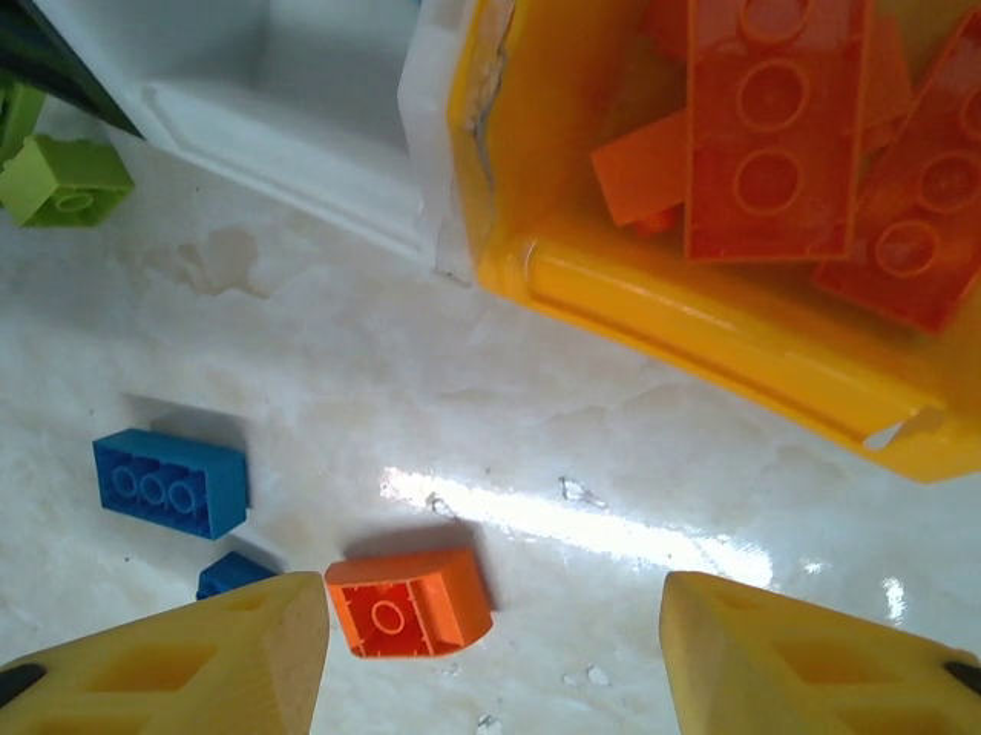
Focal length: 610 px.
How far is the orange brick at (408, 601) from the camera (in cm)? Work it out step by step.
Physical size: about 3.7 cm
Edge pixels: (403, 554), (415, 658)
Size in the image = sqrt((415 - 403)^2 + (658 - 554)^2) = 105 px
Distance = focal length * physical size / size in the image = 610 * 3.7 / 105 = 21.5 cm
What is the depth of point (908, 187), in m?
0.140
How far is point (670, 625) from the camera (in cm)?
9.0
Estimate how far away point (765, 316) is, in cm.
13.1
